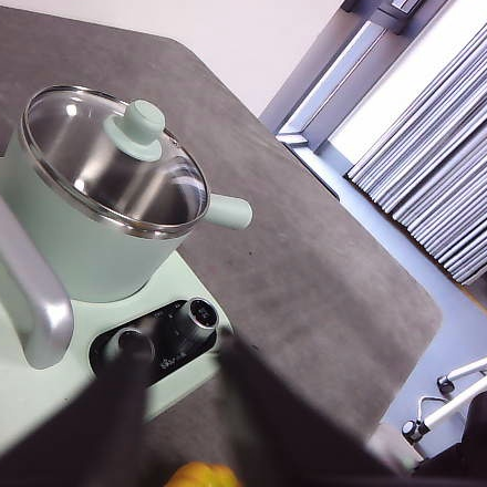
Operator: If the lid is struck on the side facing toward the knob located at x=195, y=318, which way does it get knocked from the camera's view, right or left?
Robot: left
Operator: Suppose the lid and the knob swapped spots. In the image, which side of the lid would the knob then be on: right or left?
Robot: left
